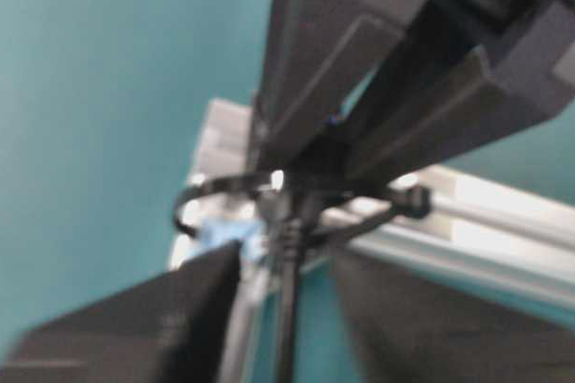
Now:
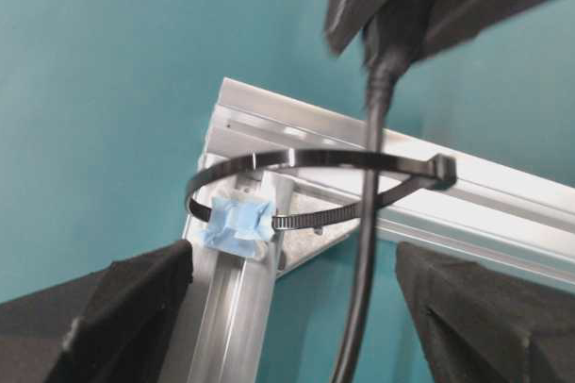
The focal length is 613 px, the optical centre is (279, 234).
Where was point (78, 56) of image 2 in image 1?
[68, 78]
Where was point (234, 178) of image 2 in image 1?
[223, 198]
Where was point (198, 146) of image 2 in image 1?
[188, 167]
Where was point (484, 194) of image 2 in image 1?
[474, 213]
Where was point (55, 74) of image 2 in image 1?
[45, 96]
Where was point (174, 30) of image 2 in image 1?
[165, 51]
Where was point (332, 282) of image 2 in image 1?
[322, 302]
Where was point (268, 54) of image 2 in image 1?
[258, 74]
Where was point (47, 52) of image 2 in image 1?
[37, 74]
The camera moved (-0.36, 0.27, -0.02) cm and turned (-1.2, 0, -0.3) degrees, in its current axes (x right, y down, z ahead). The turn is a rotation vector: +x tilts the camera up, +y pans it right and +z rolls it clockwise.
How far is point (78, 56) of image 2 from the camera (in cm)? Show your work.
In image 1: (68, 78)
Lens distortion: small
Without the rotation = (68, 78) rotated by (1.2, 0, 0.3) degrees = (68, 63)
Disparity in x = 68 - 78 = -10 px
Pixels from centre = 68 - 279 = -211 px
Depth = (focal length · move right - pixels from centre · move ahead) / disparity = (613 · (-0.36) - (-211) · (-0.02)) / (-10) = (-220.68 - 4.22) / (-10) = -224.9 / (-10) = 22.5 cm
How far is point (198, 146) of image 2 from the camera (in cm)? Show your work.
In image 1: (188, 167)
Lens distortion: small
Without the rotation = (188, 167) rotated by (1.2, 0, 0.3) degrees = (188, 153)
Disparity in x = 188 - 198 = -10 px
Pixels from centre = 188 - 279 = -91 px
Depth = (focal length · move right - pixels from centre · move ahead) / disparity = (613 · (-0.36) - (-91) · (-0.02)) / (-10) = (-220.68 - 1.82) / (-10) = -222.5 / (-10) = 22.2 cm
